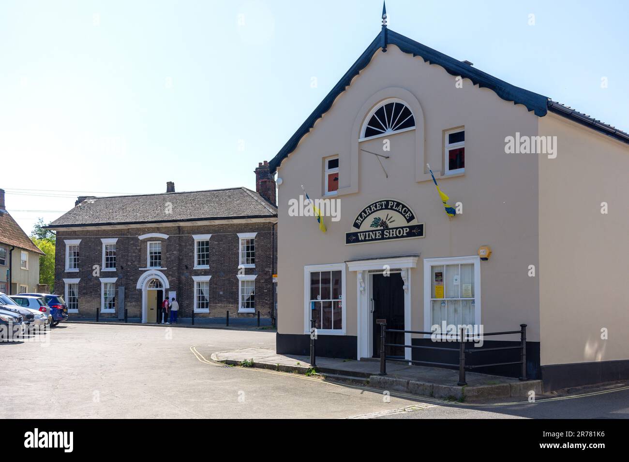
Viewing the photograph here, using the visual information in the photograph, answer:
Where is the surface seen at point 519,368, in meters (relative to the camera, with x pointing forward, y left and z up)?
(12.91, -4.26, -2.87)

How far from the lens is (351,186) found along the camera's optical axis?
1695cm

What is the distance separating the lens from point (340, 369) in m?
14.5

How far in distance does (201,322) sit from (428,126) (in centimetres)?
2644

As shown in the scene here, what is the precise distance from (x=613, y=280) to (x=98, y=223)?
34.7 m

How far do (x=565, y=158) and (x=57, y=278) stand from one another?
37867 millimetres

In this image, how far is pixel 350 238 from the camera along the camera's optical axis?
1688 cm

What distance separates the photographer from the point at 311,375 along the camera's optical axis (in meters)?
14.6

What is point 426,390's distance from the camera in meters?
11.8

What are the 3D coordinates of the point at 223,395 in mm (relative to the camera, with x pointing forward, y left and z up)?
(11445, 1668, -3028)

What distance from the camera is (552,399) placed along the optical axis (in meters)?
11.8

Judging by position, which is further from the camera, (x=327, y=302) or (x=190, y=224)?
(x=190, y=224)

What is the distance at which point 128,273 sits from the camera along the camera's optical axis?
41094 mm

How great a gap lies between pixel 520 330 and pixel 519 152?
382cm

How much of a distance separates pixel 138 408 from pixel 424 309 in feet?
24.1

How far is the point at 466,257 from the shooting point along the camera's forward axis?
14172mm

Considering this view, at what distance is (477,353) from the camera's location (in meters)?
13.6

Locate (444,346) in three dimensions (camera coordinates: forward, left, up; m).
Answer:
(14.34, -3.00, -2.67)

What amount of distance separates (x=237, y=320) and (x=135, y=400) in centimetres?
2712
